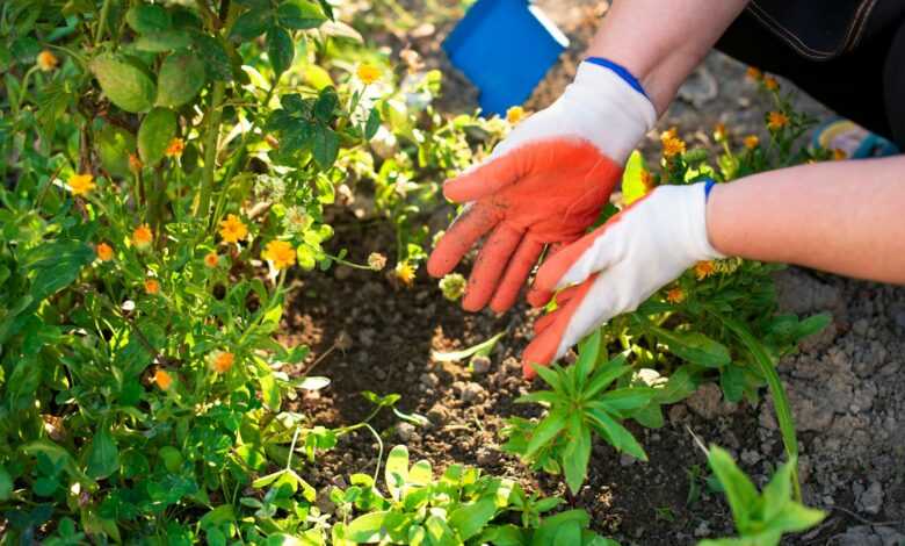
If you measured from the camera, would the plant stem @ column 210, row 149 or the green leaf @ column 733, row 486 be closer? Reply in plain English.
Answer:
Between the plant stem @ column 210, row 149 and the green leaf @ column 733, row 486, the one closer to the camera is the green leaf.
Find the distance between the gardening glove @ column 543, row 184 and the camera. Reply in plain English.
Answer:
The depth of the gardening glove @ column 543, row 184 is 1.40m.
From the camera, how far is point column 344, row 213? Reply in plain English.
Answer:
From the viewpoint of this photo, point column 344, row 213 is 1.65m away.
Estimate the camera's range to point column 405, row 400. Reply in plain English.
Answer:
From the look of it, point column 405, row 400 is 1.50m from the camera.
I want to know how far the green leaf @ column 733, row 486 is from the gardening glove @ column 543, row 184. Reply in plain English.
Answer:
Taking depth into account, the green leaf @ column 733, row 486 and the gardening glove @ column 543, row 184 are 0.43m apart.
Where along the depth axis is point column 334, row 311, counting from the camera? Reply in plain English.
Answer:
Along the camera's viewing axis, point column 334, row 311 is 1.58m out.
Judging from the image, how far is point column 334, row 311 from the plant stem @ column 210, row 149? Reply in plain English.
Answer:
The distance of point column 334, row 311 from the plant stem @ column 210, row 149 is about 0.26m.
